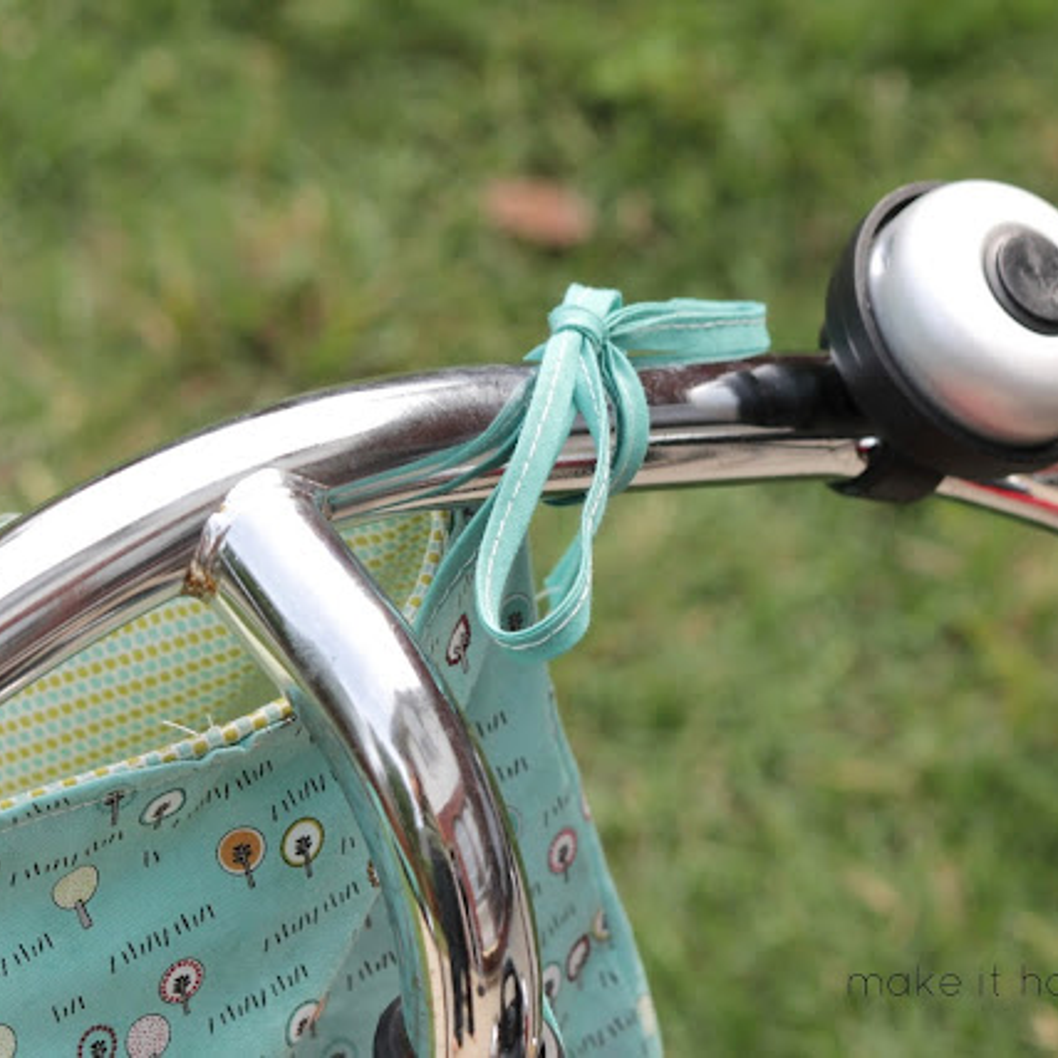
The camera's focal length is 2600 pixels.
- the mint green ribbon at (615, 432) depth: 487mm.
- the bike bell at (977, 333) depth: 487mm.
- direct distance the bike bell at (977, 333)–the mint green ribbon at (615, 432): 70mm.
